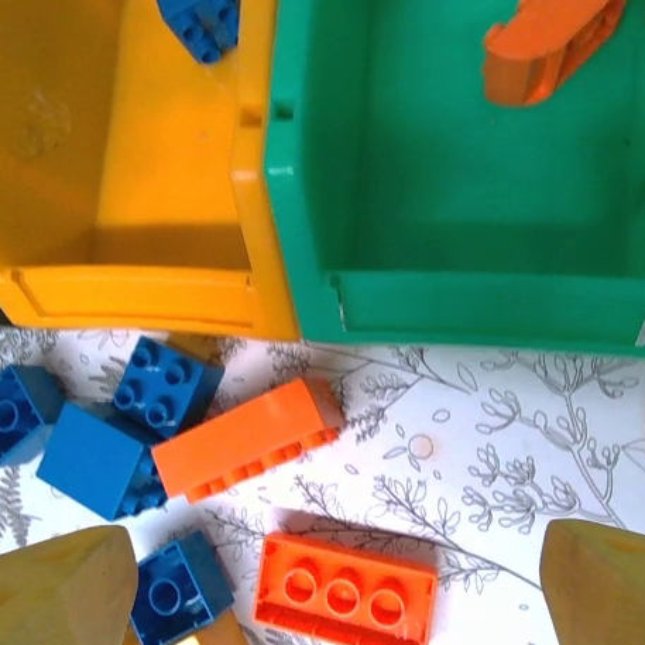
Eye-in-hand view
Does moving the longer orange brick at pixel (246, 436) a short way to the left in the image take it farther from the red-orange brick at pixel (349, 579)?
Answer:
yes
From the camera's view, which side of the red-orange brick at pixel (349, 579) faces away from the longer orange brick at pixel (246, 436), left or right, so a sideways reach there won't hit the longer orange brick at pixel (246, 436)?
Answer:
right
